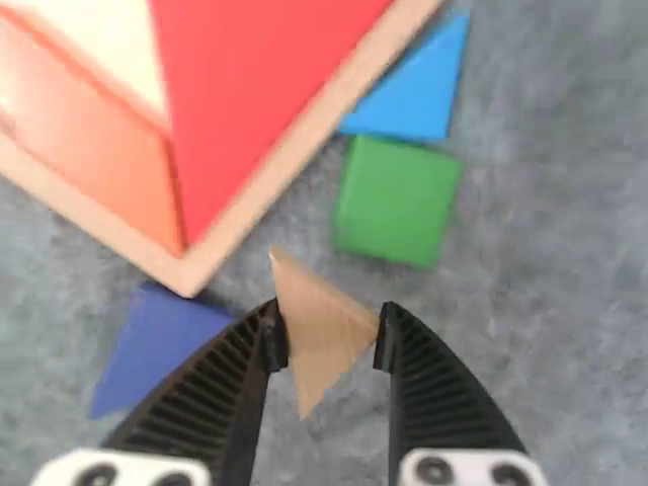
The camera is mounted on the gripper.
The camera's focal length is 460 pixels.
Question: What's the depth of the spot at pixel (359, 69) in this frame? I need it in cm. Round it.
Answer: Maybe 14 cm.

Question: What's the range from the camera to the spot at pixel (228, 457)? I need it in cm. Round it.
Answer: Close to 8 cm.

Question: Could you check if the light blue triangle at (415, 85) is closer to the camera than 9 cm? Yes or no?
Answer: No

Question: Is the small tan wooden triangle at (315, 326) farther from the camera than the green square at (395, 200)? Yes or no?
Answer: No

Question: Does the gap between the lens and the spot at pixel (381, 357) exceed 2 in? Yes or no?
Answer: Yes

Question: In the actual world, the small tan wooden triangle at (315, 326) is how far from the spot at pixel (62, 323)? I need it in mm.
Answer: About 87 mm apart.

